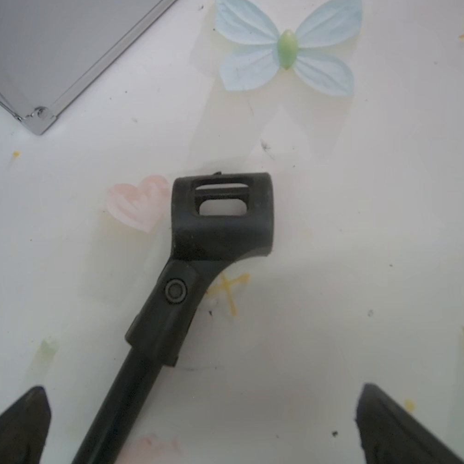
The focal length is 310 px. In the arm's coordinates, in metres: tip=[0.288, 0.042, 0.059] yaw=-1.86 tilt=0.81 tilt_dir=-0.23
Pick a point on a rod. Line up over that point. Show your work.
Rod: at (131, 387)
Where the gripper would land: (210, 380)
Offset right in the image ~ -0.032 m
Offset up in the image ~ -0.001 m
Image right, in the arm's axes = (cos(yaw), sin(yaw)) = (cos(-1.86), sin(-1.86)) = (-0.285, -0.958)
Image up, in the arm's axes = (-sin(yaw), cos(yaw)) = (0.958, -0.285)
Move = offset right * image right + offset up * image up = -0.032 * (-0.285, -0.958) + (-0.001) * (0.958, -0.285) = (0.008, 0.031) m
New position = tip + move = (0.288, 0.042) + (0.008, 0.031) = (0.296, 0.073) m
Length of the move = sqrt(0.008**2 + 0.031**2) = 0.032 m
Already lined up (within 0.02 m)? 0.032 >= 0.02, so no
